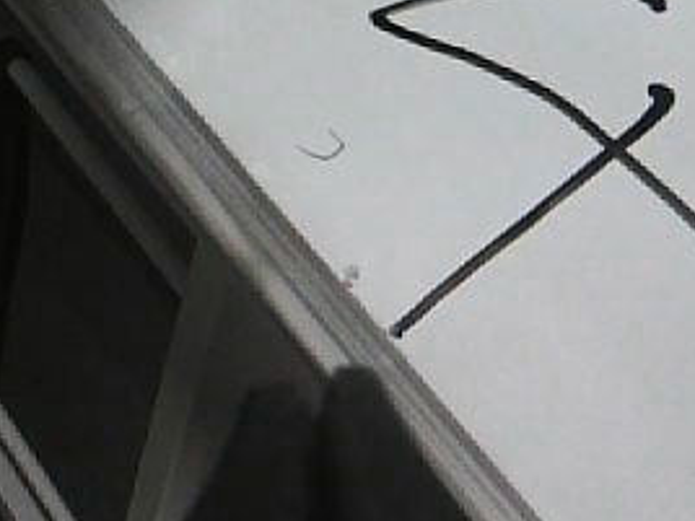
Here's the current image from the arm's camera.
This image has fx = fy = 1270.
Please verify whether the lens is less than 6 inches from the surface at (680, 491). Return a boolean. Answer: False
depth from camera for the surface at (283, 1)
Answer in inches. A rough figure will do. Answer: Depth: 14 inches.
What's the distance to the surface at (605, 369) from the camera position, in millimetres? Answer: That's 307 millimetres.
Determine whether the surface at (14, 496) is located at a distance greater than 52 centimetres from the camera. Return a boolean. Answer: True
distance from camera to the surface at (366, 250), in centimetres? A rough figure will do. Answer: The camera is 33 centimetres from the surface at (366, 250).
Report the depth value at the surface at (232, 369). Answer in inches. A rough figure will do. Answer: 18 inches, roughly.
